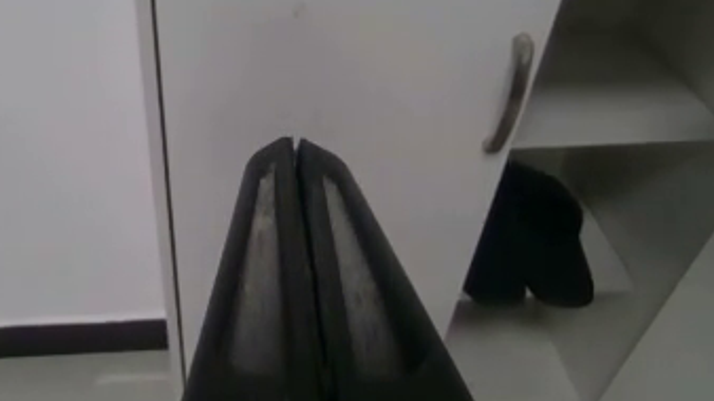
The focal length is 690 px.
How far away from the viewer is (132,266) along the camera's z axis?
85.1 cm

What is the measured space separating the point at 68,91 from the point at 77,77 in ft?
0.066

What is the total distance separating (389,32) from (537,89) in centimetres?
25.5

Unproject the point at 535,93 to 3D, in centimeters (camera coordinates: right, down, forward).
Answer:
(14.5, -8.9, 60.8)

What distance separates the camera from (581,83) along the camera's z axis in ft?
2.093

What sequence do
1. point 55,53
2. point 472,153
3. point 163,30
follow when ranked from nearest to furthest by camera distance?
1. point 163,30
2. point 472,153
3. point 55,53

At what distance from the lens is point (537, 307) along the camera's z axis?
3.132ft

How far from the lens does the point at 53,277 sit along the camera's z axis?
2.736ft

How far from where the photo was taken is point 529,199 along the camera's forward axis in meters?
0.784

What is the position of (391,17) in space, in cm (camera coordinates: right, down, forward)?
(1.8, -10.1, 38.9)

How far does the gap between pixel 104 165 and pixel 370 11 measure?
455mm

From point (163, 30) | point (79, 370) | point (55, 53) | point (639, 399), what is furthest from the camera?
point (79, 370)

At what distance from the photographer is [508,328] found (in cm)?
93.2

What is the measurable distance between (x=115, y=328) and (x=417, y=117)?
25.02 inches

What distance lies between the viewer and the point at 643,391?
749 mm

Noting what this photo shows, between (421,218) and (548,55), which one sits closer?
(421,218)

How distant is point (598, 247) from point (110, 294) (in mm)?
585

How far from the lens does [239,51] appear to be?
0.377m

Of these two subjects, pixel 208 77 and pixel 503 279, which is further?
pixel 503 279

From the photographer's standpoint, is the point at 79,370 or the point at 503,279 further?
the point at 79,370

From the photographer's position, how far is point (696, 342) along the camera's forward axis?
0.684 meters

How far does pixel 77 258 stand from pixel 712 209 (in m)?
0.670

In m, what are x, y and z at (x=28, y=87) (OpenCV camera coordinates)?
(-0.325, -0.113, 0.647)
